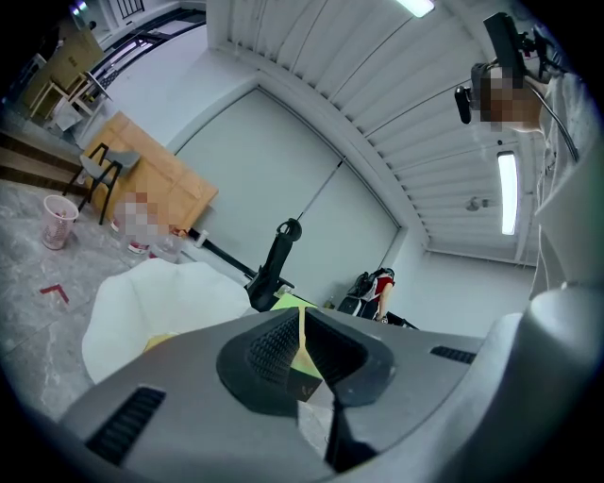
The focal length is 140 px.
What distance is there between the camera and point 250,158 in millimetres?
1492

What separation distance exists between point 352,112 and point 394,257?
2.344 metres

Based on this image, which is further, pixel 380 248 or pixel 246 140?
pixel 380 248

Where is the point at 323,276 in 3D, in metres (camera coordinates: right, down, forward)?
(0.301, 0.516, 1.933)

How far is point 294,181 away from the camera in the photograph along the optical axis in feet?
5.578

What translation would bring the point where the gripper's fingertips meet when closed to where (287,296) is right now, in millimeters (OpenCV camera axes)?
(-32, 42, 118)

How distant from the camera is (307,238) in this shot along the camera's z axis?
71.14 inches

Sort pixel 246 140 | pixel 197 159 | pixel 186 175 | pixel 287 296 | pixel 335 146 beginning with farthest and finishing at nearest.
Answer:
pixel 335 146 > pixel 246 140 > pixel 197 159 > pixel 186 175 > pixel 287 296

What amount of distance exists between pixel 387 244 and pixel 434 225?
3.577 ft

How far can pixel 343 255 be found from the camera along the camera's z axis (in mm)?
2030

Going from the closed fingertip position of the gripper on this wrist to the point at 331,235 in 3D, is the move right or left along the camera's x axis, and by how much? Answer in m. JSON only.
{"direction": "right", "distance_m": 0.407}

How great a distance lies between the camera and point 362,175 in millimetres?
2030

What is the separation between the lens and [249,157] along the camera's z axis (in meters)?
1.487

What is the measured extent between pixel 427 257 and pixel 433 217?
3.312 ft

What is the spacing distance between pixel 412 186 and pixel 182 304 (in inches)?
115.69

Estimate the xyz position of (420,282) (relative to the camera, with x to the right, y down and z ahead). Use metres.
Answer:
(2.472, 0.889, 2.397)

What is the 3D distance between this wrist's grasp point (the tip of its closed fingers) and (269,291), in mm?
867

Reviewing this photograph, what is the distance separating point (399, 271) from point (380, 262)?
40.5cm

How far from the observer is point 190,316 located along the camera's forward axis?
51.1cm

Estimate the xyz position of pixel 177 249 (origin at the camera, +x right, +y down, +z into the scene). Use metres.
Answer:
(-1.027, 0.080, 0.966)

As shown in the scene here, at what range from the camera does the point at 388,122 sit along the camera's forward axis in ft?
4.232

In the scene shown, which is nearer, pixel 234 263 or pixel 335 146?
pixel 234 263

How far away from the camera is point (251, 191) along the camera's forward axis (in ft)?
5.022

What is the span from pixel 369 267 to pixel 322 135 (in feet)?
7.193

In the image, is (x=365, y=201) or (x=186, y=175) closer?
(x=186, y=175)

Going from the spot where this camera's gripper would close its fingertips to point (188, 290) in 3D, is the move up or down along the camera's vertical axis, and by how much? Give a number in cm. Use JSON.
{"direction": "down", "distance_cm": 17.6}

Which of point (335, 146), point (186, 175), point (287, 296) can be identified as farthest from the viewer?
point (335, 146)
